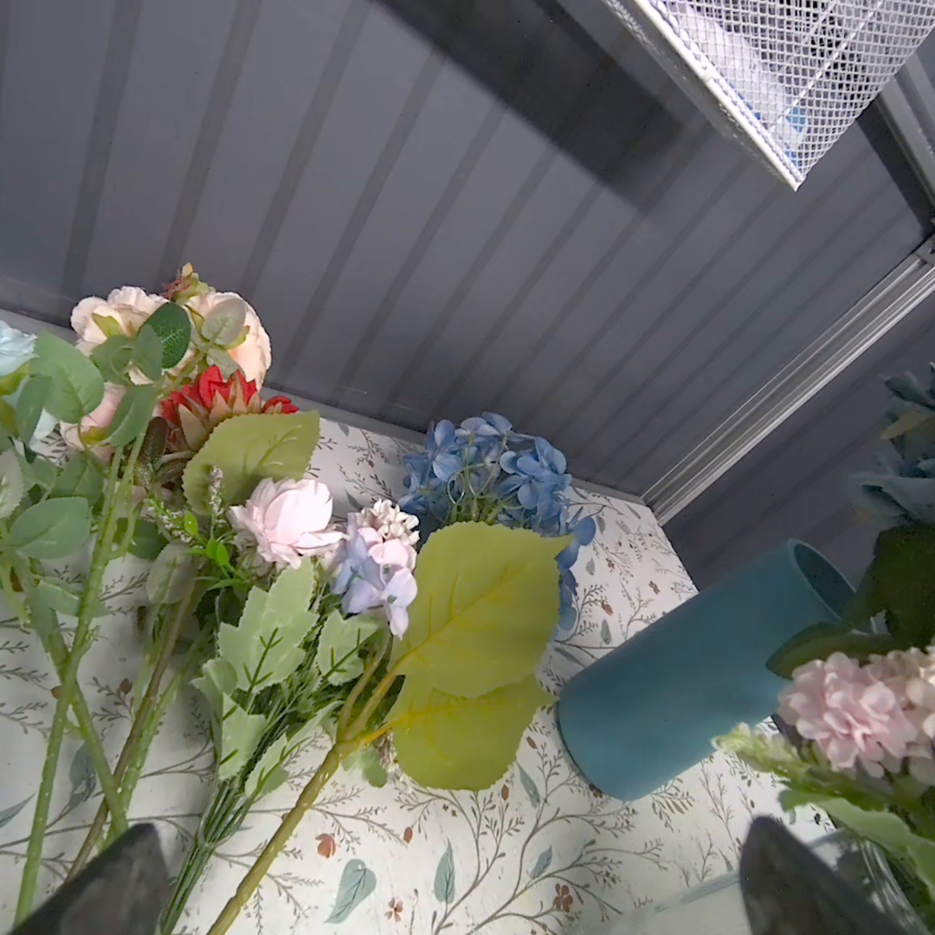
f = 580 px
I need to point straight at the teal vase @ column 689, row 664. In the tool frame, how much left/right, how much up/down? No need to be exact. 16 cm to the right / 17 cm down.
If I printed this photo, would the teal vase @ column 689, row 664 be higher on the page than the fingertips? Yes.
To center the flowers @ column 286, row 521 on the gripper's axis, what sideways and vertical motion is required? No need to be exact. 8 cm to the left / 4 cm down.
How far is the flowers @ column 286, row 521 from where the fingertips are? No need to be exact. About 22 cm.
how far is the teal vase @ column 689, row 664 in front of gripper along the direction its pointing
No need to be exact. About 24 cm.
